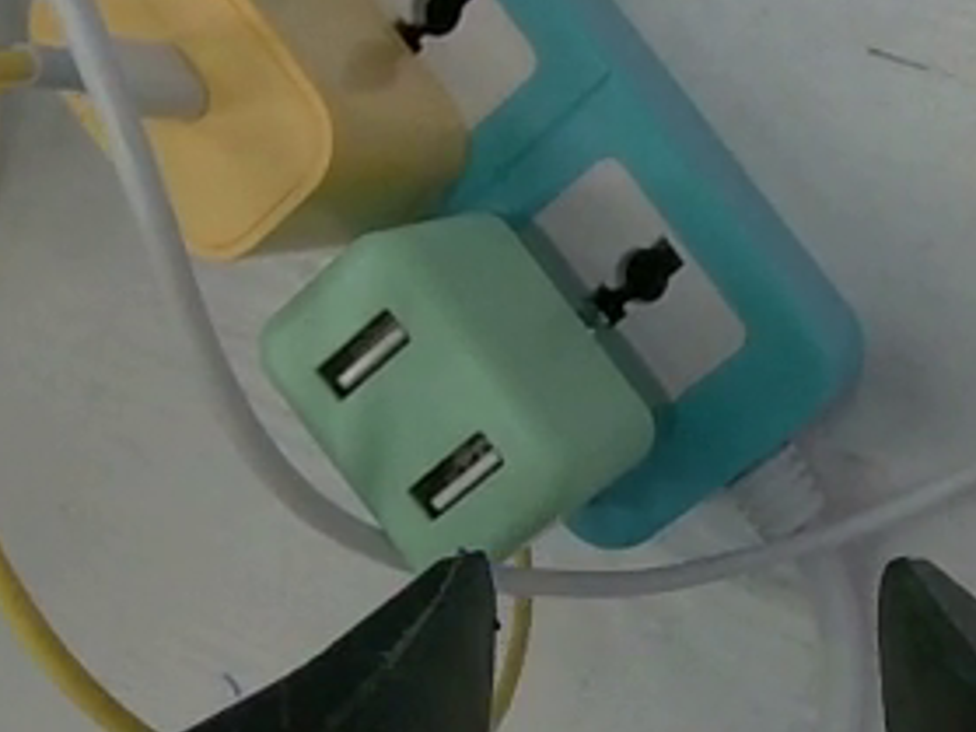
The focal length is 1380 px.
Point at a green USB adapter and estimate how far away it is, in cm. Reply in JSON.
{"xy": [442, 404], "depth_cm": 16.0}
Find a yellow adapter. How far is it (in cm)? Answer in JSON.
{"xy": [215, 92], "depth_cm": 16.3}
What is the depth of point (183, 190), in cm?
16.6
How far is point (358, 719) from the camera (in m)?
0.096
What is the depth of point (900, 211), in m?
0.216
